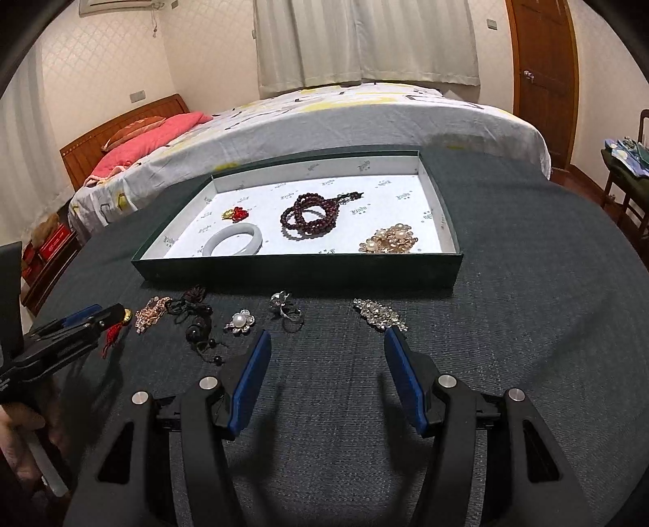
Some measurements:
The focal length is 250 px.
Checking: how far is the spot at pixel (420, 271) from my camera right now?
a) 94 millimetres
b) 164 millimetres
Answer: b
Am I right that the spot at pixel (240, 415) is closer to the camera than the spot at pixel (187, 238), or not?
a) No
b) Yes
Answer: b
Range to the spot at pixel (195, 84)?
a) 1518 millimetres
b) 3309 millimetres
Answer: a
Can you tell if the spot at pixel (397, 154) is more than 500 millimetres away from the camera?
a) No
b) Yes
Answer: a
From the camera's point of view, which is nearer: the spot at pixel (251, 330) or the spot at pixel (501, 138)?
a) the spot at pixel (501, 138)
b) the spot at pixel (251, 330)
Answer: b
